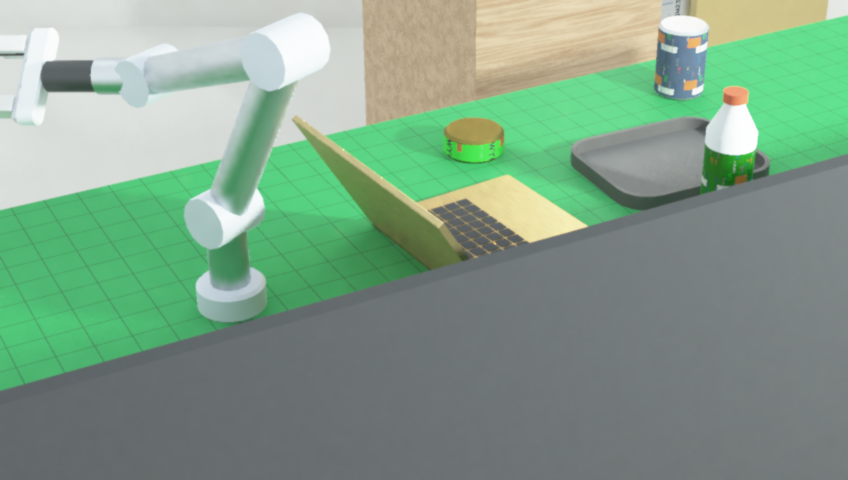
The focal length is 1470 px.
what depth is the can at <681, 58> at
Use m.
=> 2.17 metres
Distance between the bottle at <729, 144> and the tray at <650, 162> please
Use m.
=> 0.23 metres
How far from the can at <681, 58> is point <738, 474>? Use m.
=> 0.72 metres
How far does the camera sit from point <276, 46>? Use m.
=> 1.44 metres
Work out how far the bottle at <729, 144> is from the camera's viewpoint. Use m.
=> 1.81 metres
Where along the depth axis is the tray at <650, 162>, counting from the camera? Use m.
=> 2.02 metres
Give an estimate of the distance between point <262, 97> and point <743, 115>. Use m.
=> 0.64 metres
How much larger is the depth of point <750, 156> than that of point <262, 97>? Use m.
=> 0.32 metres
